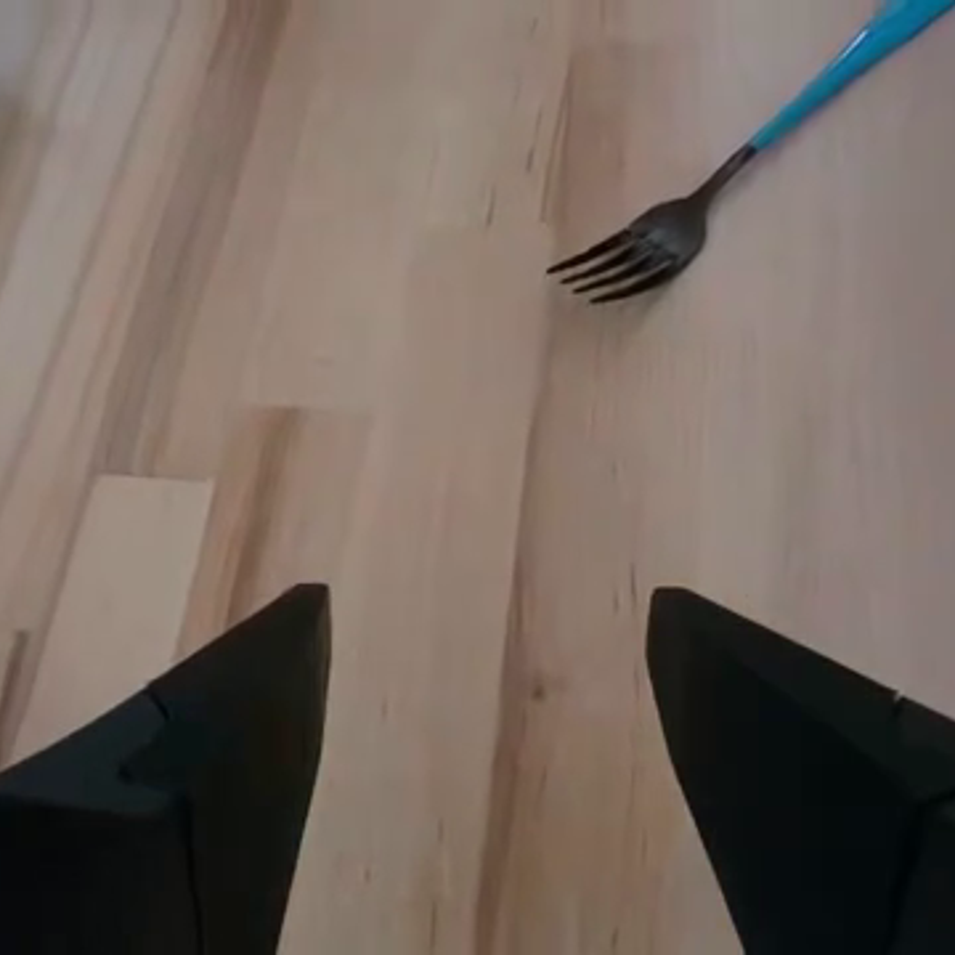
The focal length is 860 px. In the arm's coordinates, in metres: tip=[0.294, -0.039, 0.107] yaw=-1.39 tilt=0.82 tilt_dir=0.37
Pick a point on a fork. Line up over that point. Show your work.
Fork: pixel (651, 250)
Spot straight below the gripper: (561, 761)
Error right in the image ≈ 0.037 m
Error up in the image ≈ 0.141 m
Image right, in the arm's axes = (cos(yaw), sin(yaw)) = (cos(-1.39), sin(-1.39)) = (0.180, -0.984)
Image up, in the arm's axes = (-sin(yaw), cos(yaw)) = (0.984, 0.180)
Move = error right × image right + error up × image up = 0.037 × (0.180, -0.984) + 0.141 × (0.984, 0.180) = (0.145, -0.011) m
Target = tip + move = (0.294, -0.039) + (0.145, -0.011) = (0.439, -0.050) m
Length of the move = √(0.145² + (-0.011)²) = 0.145 m
Lined up already (within 0.02 m)? 0.145 ≥ 0.02, so no
